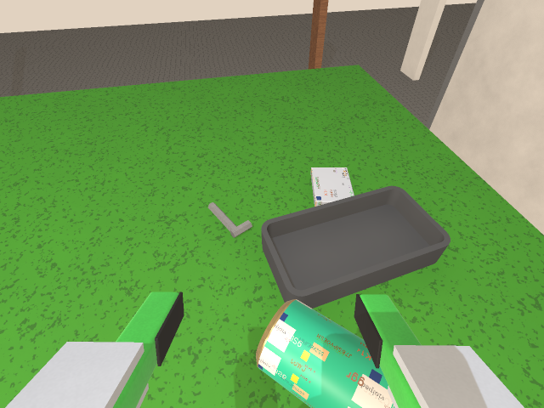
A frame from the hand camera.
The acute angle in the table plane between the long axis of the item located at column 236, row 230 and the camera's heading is 39°.
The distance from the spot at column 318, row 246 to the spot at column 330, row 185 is 8.7 cm.
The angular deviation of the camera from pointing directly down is 44°.
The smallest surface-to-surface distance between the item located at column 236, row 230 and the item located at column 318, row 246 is 2.1 cm.
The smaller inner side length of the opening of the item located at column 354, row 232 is 7.5 cm.
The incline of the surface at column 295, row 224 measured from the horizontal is 90°.
